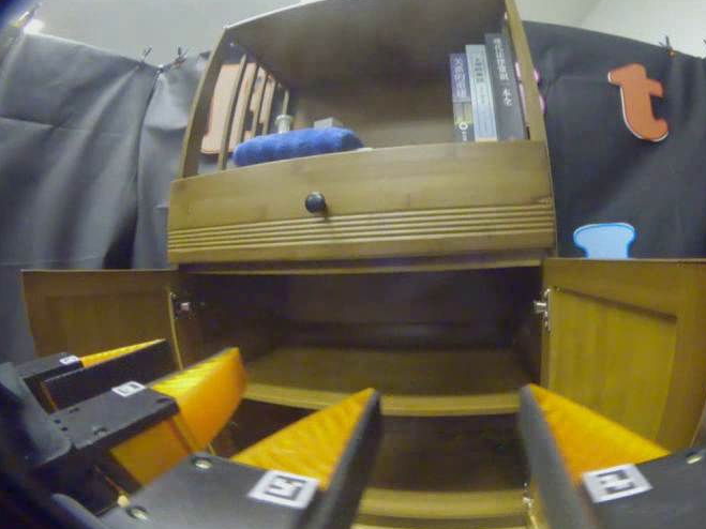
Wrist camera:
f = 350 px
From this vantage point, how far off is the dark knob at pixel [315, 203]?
Around 40.4 cm
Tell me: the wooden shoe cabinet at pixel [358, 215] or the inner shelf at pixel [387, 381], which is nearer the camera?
The wooden shoe cabinet
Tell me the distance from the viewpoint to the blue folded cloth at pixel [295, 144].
Around 45.6 cm
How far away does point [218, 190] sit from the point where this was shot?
Around 46.9 cm
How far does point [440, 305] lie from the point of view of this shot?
Around 68.6 cm
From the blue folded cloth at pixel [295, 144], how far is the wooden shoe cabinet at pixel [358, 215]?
Around 16.4 cm
